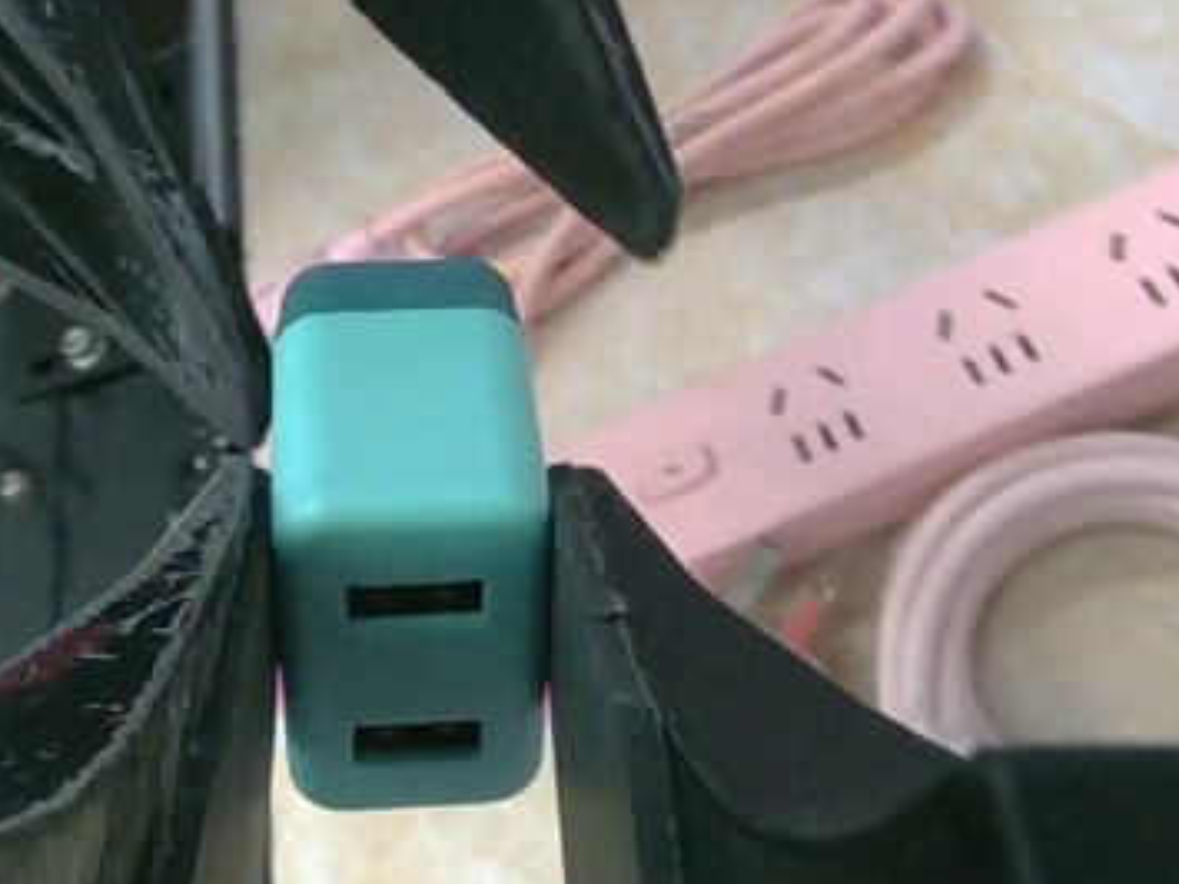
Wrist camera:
If the image is given a quarter turn counterclockwise, would the teal USB charger plug end up above or below the pink power strip?
[A] above
[B] below
-> [B]
Were the teal USB charger plug and the pink power strip swapped, would the camera then see the pink power strip to the right or left of the teal USB charger plug?
[A] left
[B] right
-> [A]
If a lamp at the camera lit two equally pale objects, which would get less light, the teal USB charger plug or the pink power strip?
[A] the pink power strip
[B] the teal USB charger plug
-> [A]
